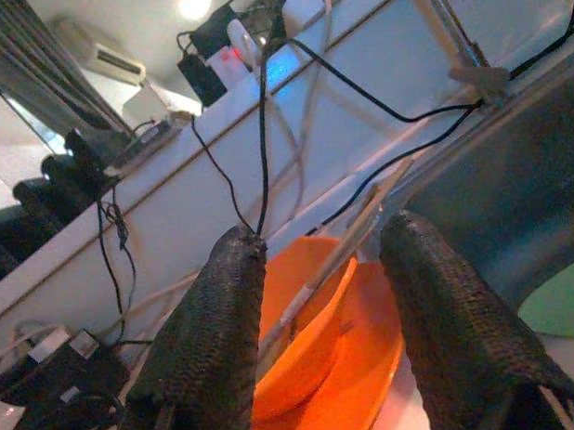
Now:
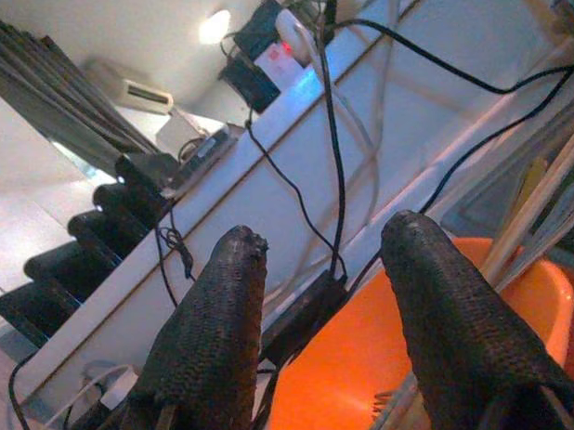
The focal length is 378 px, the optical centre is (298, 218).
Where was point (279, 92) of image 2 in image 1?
[225, 91]
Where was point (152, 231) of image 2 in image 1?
[94, 204]
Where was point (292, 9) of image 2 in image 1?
[243, 19]
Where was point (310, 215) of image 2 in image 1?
[240, 207]
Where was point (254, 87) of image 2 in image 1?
[205, 83]
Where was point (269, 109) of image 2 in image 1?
[212, 107]
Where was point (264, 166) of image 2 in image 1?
[203, 158]
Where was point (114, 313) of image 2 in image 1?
[52, 276]
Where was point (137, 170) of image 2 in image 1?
[87, 145]
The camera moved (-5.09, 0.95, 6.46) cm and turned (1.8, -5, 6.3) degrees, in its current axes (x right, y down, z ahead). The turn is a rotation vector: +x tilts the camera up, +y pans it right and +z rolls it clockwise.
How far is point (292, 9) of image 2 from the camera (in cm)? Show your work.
Match in image 1: (243, 19)
Lens distortion: small
With the camera's turn undone = (243, 19) rotated by (-1.8, 5, -6.3) degrees = (257, 41)
Disparity in x = 257 − 292 = -35 px
Pixels from centre = 257 − 298 = -41 px
Depth = (focal length × move right − pixels from centre × move ahead) ÷ disparity = (378 × (-5.09) − (-41) × 6.46) ÷ (-35) = (-1924.02 − (-264.86)) ÷ (-35) = -1659.16 ÷ (-35) = 47.4 cm
